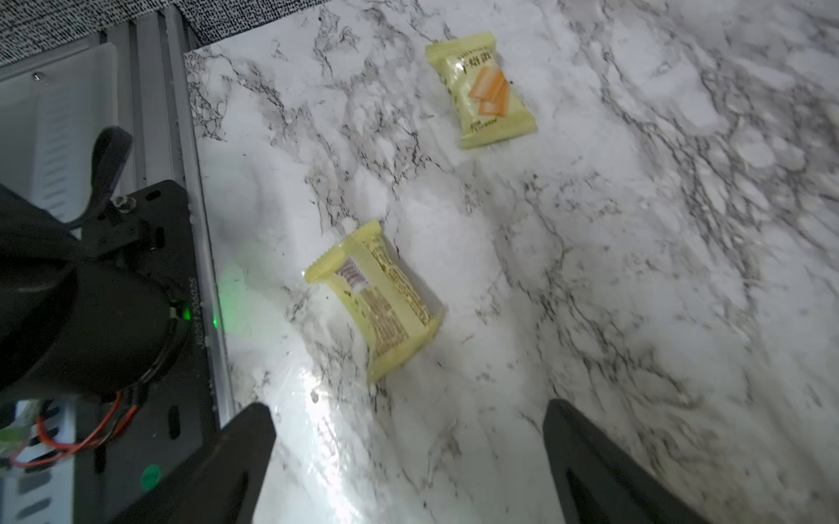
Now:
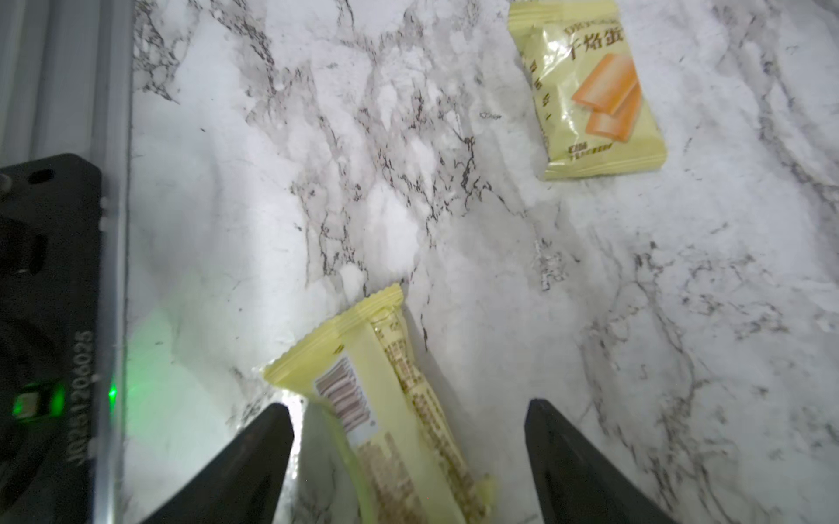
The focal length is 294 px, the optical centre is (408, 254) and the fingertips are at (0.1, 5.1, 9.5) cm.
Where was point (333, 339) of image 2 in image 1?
[341, 250]
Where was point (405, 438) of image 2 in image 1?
[385, 288]
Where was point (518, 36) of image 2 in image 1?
[433, 64]
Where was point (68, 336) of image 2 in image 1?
[185, 279]
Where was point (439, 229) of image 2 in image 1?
[400, 188]
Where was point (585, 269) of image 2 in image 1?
[493, 197]
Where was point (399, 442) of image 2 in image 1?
[382, 290]
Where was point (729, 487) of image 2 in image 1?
[587, 303]
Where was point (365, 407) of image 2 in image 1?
[361, 276]
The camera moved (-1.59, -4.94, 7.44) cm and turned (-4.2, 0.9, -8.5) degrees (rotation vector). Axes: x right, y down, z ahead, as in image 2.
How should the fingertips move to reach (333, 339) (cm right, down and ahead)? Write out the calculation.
Match in image 1: (341, 250)
Lens distortion: small
Corrected for the turn = (341, 250) rotated by (4.2, -0.9, 8.5) degrees = (339, 218)
Disparity in y = 218 − 339 = -121 px
Pixels from centre = 218 − 254 = -36 px
Depth = (focal length × move down − pixels from centre × move ahead) ÷ disparity = (294 × (-4.94) − (-36) × 7.44) ÷ (-121) = (-1452.36 − (-267.84)) ÷ (-121) = -1184.52 ÷ (-121) = 9.8 cm
Right of the camera ≈ -2.5 cm
Down from the camera ≈ 2.6 cm
Offset = (right, down, depth) − fingertips = (-2.5, 2.6, 9.8) − (0.1, 5.1, 9.5) = (-2.6, -2.5, 0.3) cm
Between the fingers? no
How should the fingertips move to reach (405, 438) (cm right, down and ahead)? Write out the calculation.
Match in image 1: (385, 288)
Lens distortion: small
Corrected for the turn = (385, 288) rotated by (4.2, -0.9, 8.5) degrees = (377, 262)
Disparity in y = 262 − 438 = -176 px
Pixels from centre = 262 − 254 = 8 px
Depth = (focal length × move down − pixels from centre × move ahead) ÷ disparity = (294 × (-4.94) − 8 × 7.44) ÷ (-176) = (-1452.36 − 59.52) ÷ (-176) = -1511.88 ÷ (-176) = 8.6 cm
Right of the camera ≈ -0.1 cm
Down from the camera ≈ 5.0 cm
Offset = (right, down, depth) − fingertips = (-0.1, 5.0, 8.6) − (0.1, 5.1, 9.5) = (-0.2, -0.1, -0.9) cm
Between the fingers? yes
